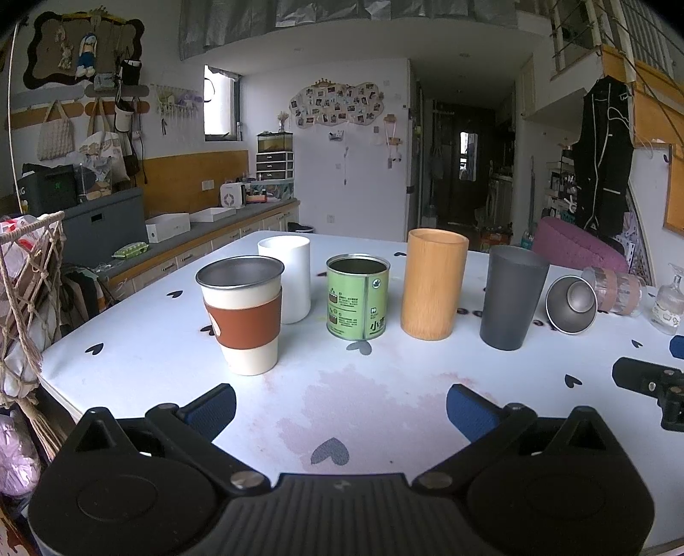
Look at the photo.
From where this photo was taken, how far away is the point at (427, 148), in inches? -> About 149.9in
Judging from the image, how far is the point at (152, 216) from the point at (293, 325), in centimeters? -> About 215.8cm
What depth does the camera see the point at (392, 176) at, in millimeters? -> About 2693mm
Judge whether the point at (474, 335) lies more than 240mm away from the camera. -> Yes
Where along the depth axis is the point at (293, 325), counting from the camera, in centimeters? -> About 39.4cm
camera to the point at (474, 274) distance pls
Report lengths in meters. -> About 0.562m
